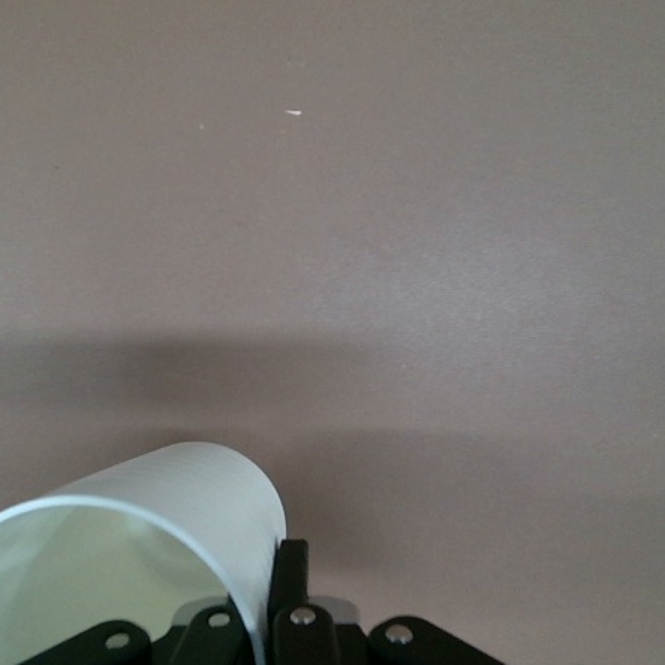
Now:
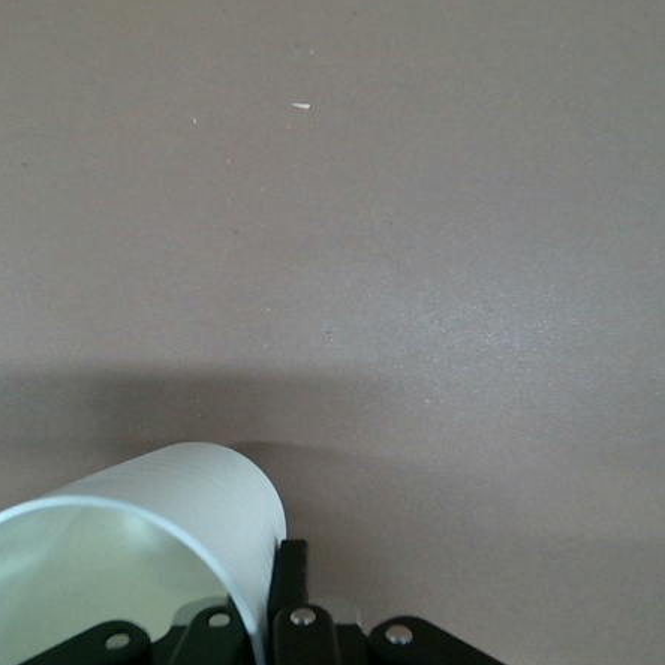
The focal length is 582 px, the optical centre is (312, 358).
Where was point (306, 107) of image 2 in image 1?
[297, 113]
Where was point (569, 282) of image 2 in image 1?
[524, 263]
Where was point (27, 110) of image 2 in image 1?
[55, 118]
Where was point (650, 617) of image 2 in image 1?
[588, 542]
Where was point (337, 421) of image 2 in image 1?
[328, 384]
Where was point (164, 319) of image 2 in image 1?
[179, 300]
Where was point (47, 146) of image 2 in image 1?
[74, 150]
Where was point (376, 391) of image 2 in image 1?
[360, 358]
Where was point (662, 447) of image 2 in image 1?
[600, 402]
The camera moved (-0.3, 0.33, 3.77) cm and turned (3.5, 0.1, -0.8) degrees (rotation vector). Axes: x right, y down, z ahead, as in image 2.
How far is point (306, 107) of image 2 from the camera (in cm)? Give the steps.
Match in image 1: (297, 113)
Lens distortion: small
With the camera's turn undone = (297, 113) rotated by (-3.5, -0.1, 0.8) degrees = (299, 154)
Shift in y = 154 - 107 = 47 px
Pixels from centre = 154 - 358 = -204 px
Depth = (focal length × move down - pixels from centre × move ahead) / shift = (582 × 0.33 - (-204) × 3.77) / 47 = (192.06 - (-769.08)) / 47 = 961.14 / 47 = 20.4 cm
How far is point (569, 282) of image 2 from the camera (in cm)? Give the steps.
Match in image 1: (524, 263)
Lens distortion: small
With the camera's turn undone = (524, 263) rotated by (-3.5, -0.1, 0.8) degrees = (522, 302)
Shift in x = 522 - 569 = -47 px
Pixels from centre = 522 - 312 = 210 px
Depth = (focal length × move right - pixels from centre × move ahead) / shift = (582 × (-0.3) - 210 × 3.77) / (-47) = (-174.6 - 791.7) / (-47) = -966.3 / (-47) = 20.6 cm
